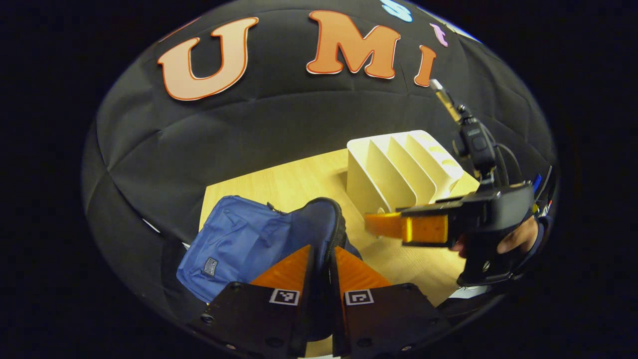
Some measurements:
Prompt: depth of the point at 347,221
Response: About 44 cm

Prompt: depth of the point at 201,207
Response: About 58 cm

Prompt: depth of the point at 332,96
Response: About 47 cm

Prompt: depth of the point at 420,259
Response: About 31 cm

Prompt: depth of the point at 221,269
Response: About 23 cm

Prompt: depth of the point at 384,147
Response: About 47 cm

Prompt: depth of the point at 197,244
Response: About 26 cm

